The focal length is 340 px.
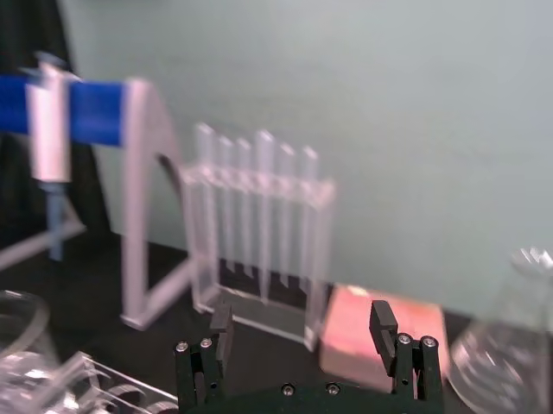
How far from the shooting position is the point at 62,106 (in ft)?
1.246

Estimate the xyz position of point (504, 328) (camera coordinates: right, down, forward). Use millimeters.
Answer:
(199, 105, 294)

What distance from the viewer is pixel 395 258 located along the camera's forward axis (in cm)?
76.1

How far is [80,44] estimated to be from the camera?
81.8 cm

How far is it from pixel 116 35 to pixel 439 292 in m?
0.943

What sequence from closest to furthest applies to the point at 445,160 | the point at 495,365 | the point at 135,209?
1. the point at 495,365
2. the point at 135,209
3. the point at 445,160

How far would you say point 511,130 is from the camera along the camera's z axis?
1.919 ft

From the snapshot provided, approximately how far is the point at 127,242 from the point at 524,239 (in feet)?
2.296

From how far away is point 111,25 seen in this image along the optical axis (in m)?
0.774

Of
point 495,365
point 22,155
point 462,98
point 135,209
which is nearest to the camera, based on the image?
point 495,365

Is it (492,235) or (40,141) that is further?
(492,235)

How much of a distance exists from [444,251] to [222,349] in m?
0.691

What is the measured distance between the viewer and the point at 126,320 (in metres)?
0.408

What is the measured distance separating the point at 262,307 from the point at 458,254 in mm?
481

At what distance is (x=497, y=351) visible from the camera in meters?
0.297

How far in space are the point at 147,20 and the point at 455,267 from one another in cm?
86.0

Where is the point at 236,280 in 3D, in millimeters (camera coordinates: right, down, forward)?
(-57, 107, 497)

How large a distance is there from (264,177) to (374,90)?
0.401m

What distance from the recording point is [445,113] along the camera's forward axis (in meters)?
0.610

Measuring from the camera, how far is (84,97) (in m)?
0.382

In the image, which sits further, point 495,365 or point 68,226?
point 68,226

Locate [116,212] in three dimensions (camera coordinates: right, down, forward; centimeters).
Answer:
(-46.6, 1.4, 99.1)

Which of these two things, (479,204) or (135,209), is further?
(479,204)
